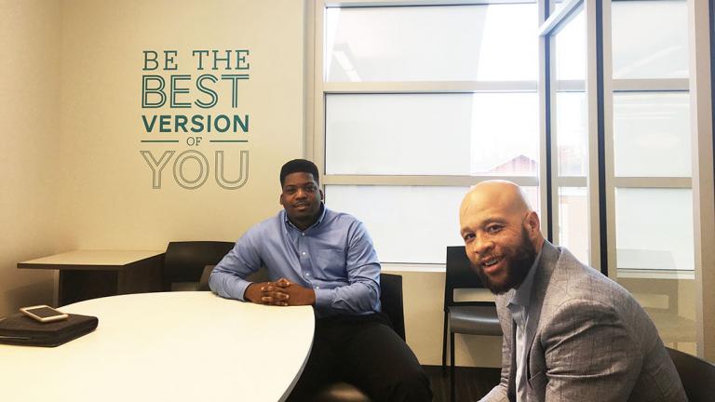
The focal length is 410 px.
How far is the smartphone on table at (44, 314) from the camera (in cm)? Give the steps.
Edges: (23, 313), (67, 313)
True size: about 14.8 cm
Apparent size = 67 - 23 = 44 px
Depth = focal length * true size / apparent size = 410 * 14.8 / 44 = 137.9 cm
